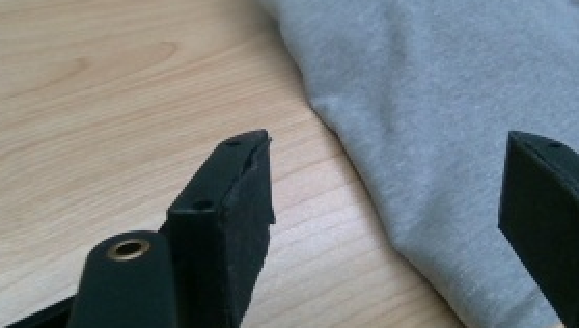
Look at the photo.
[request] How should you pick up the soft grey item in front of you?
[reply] Pinch a fold or edge of it between your fingers and lift it gently.
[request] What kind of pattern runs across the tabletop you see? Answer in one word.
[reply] Woodgrain
[request] How far off is the spot at 432,117 from whoever took this picture?
[reply] 20.9 centimetres
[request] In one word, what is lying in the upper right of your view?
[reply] Cloth
[request] Find the depth of the spot at 451,21.
[reply] 22.7 centimetres
[request] The spot at 536,158 or the folded grey cloth located at 482,77, which one's closer?
[reply] the spot at 536,158
[request] Can you see whether the spot at 534,177 or the spot at 328,44 is farther from the camera?
[reply] the spot at 328,44
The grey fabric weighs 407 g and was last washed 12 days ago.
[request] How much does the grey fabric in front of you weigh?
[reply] The grey fabric weighs 407 g.
